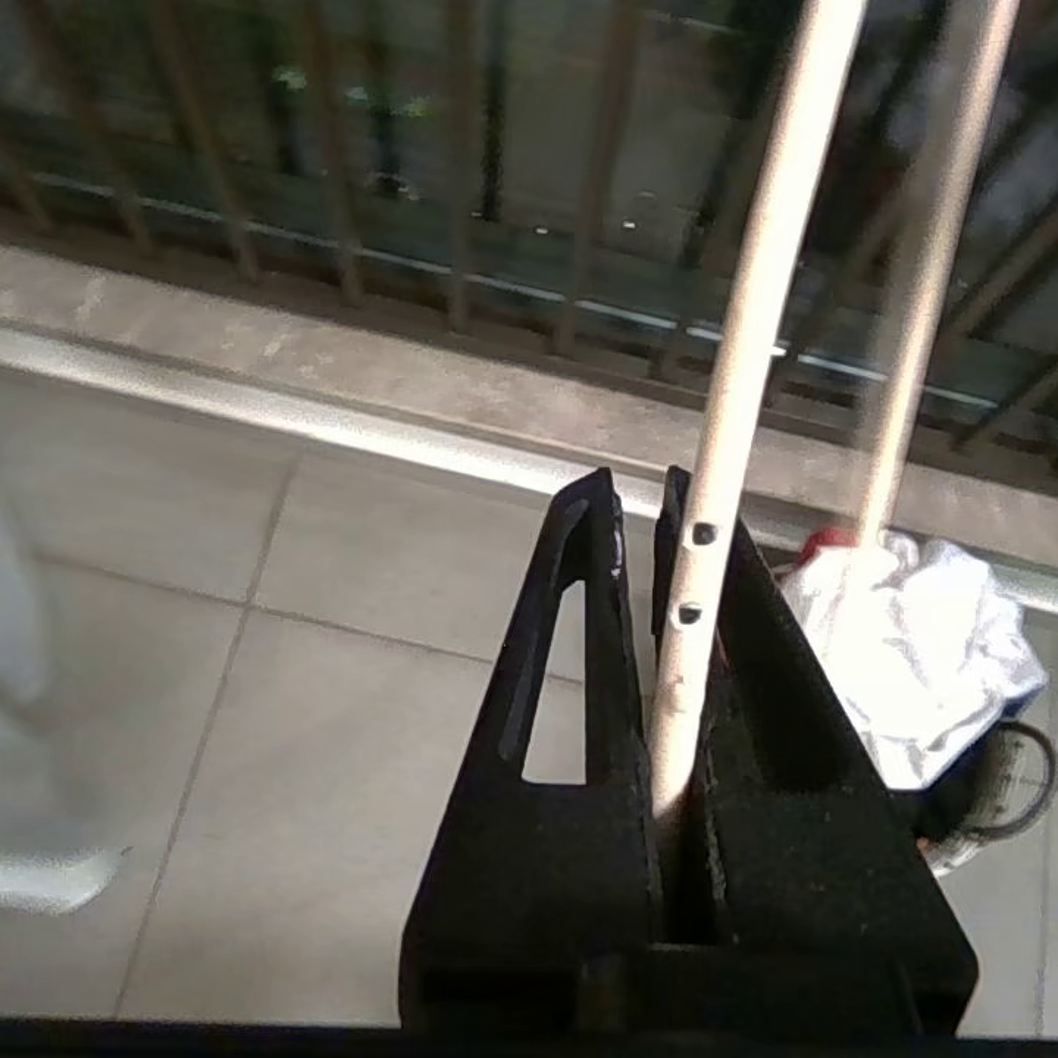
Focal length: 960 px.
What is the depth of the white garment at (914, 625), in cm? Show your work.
Physical span: about 22.5 cm
Edge pixels: (873, 548), (975, 739)
Apparent span = sqrt((975 - 873)^2 + (739 - 548)^2) = 217 px
Depth = focal length * physical span / apparent span = 960 * 22.5 / 217 = 99.5 cm
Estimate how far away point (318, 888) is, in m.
1.274
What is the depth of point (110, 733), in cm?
130.7
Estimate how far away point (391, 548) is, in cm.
140.7
